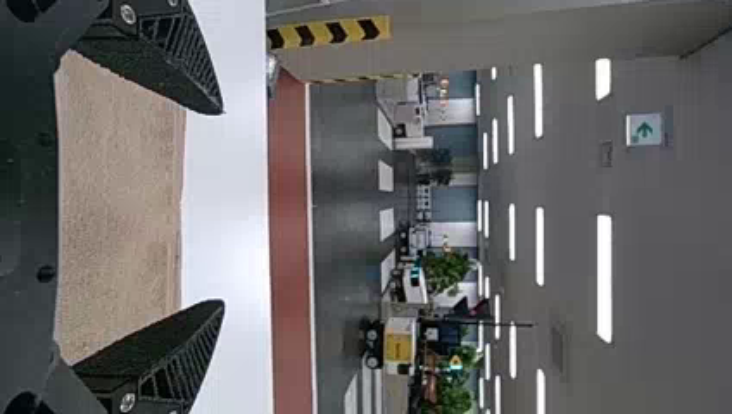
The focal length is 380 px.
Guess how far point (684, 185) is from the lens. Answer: 2.526 m.
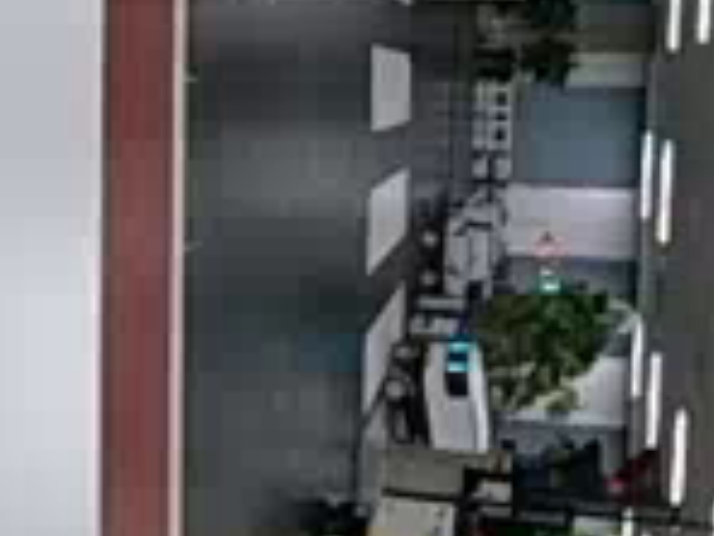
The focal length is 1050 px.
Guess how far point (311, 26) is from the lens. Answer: 4.854 m.
